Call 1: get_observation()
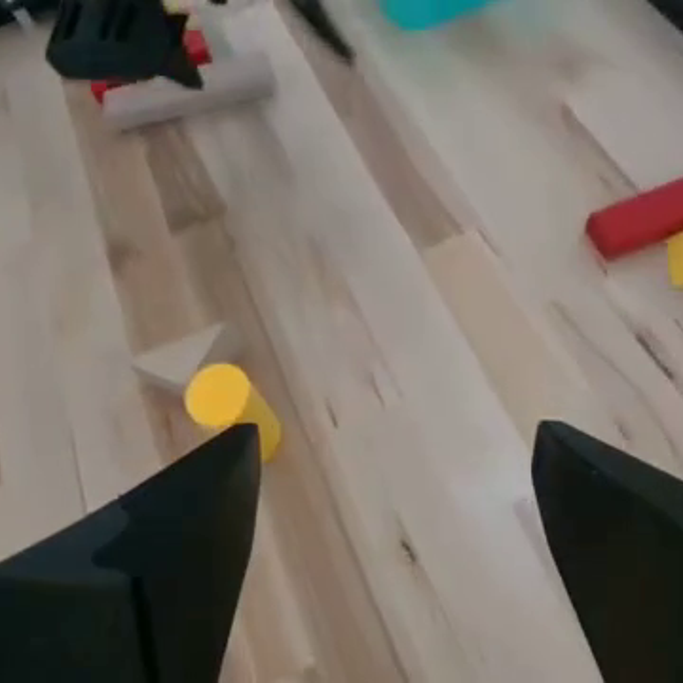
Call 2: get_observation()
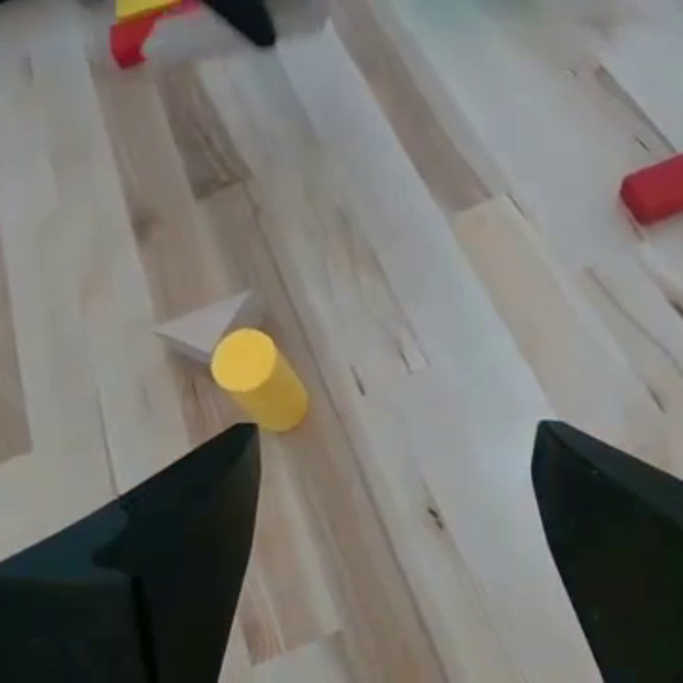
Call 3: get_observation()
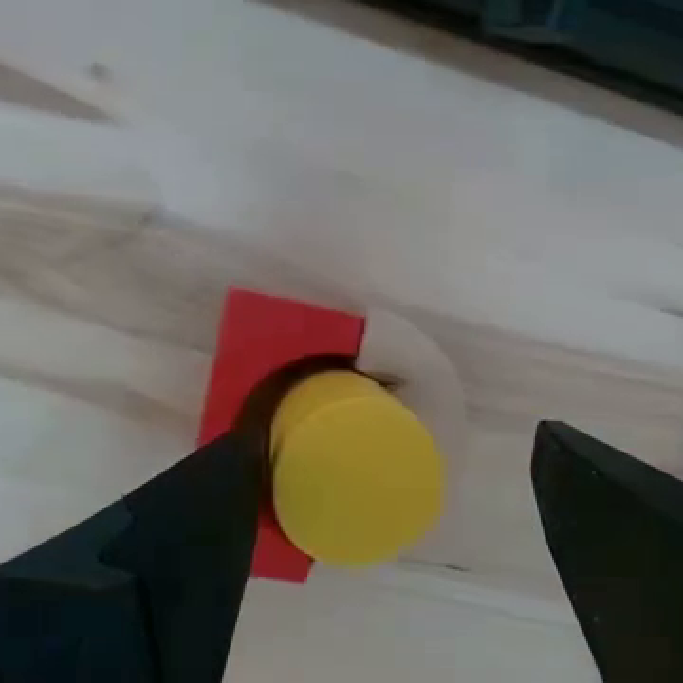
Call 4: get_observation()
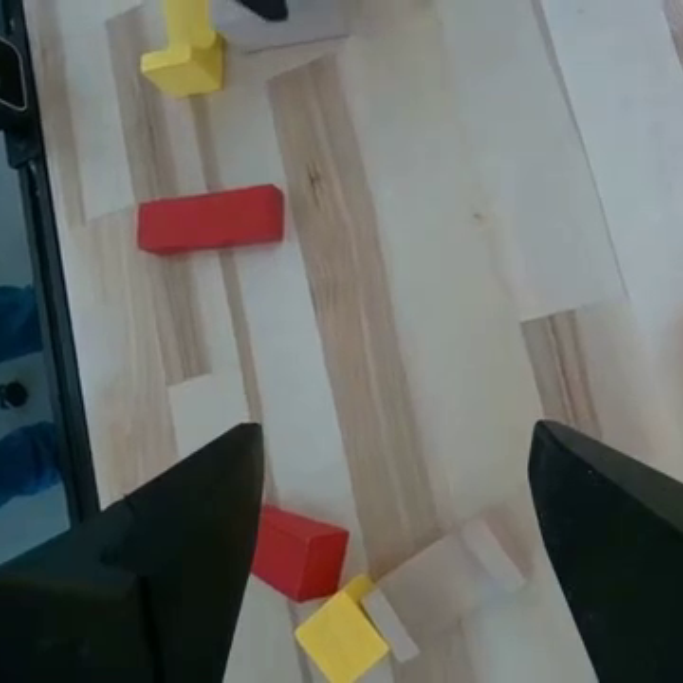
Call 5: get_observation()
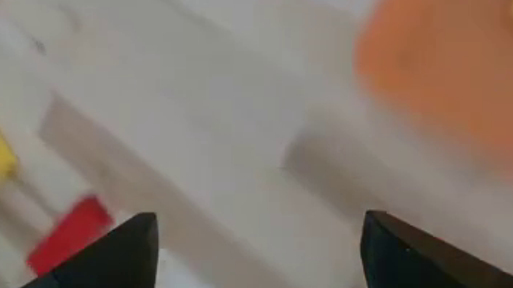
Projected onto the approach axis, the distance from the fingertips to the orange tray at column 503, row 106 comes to 114mm.
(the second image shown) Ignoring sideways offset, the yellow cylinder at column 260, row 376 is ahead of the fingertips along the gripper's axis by 149mm.
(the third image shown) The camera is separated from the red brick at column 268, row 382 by 133mm.
